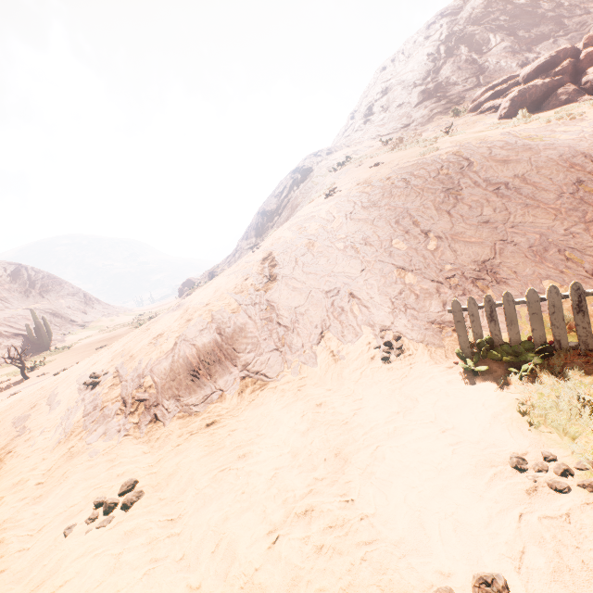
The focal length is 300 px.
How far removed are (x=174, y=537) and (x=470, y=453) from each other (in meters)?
3.09

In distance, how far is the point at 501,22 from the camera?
26438 mm

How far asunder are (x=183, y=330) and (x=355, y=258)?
466cm

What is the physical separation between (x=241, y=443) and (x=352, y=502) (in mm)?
1994

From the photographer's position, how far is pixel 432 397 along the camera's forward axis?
404 centimetres

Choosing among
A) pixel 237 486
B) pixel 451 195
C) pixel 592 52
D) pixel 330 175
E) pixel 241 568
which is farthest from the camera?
pixel 330 175

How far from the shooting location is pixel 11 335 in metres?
27.3

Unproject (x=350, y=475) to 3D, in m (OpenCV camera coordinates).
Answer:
(0.57, 1.88, 3.11)

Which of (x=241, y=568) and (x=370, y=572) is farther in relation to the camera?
(x=241, y=568)

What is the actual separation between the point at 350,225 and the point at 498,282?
4.44 m

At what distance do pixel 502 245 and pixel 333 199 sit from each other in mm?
6341

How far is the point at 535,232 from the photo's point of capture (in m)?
6.45

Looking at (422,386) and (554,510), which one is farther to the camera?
(422,386)

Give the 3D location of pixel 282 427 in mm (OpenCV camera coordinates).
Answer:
(-212, 1940, 4387)

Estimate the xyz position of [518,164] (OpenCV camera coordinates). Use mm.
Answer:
(5988, -3562, 8000)

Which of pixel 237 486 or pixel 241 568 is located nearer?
pixel 241 568

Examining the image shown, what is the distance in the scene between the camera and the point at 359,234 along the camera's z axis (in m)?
8.57

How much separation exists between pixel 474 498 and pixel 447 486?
24 centimetres

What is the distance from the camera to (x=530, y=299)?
4.17 meters

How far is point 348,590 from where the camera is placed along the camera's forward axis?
6.94ft

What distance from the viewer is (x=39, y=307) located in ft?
125

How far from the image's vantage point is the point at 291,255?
8.98 metres

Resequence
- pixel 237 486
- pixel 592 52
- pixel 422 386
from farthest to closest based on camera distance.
pixel 592 52
pixel 422 386
pixel 237 486
